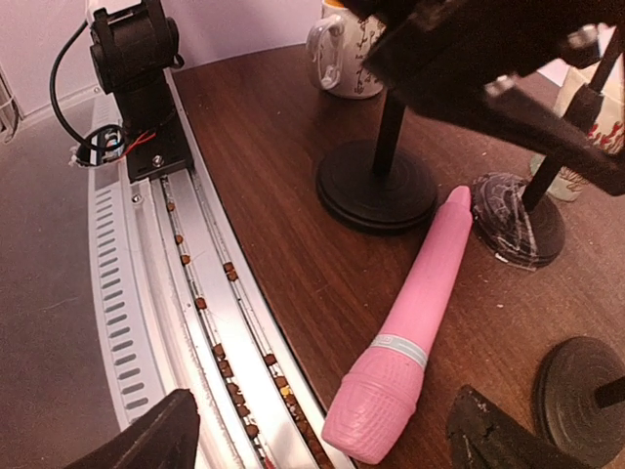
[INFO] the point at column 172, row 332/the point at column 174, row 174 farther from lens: the point at column 174, row 174
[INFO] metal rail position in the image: column 195, row 293
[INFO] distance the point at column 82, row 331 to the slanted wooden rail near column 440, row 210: no slanted wooden rail in this image
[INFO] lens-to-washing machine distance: not in view
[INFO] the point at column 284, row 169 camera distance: 12.3 inches
